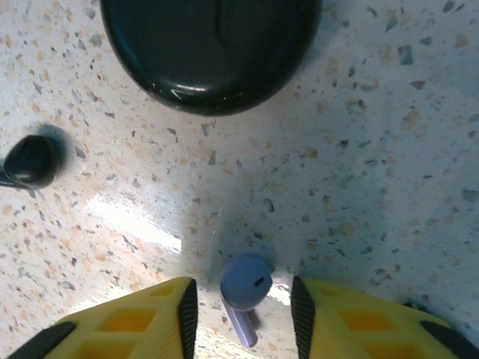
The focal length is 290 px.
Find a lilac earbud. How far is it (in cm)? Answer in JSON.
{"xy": [245, 283], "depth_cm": 8.5}
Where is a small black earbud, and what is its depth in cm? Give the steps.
Pixel: (30, 161)
Edge pixels: (31, 134), (31, 188)
Apparent size = 188 - 134 = 54 px
True size ≈ 1.7 cm
Depth = focal length · true size / apparent size = 290 · 1.7 / 54 = 9.1 cm
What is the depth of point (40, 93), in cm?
9.2
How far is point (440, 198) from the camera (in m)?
0.078
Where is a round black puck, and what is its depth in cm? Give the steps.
Pixel: (209, 45)
Edge pixels: (117, 57), (303, 57)
Apparent size = 303 - 117 = 186 px
True size ≈ 4.2 cm
Depth = focal length · true size / apparent size = 290 · 4.2 / 186 = 6.5 cm
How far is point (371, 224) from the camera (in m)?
0.083
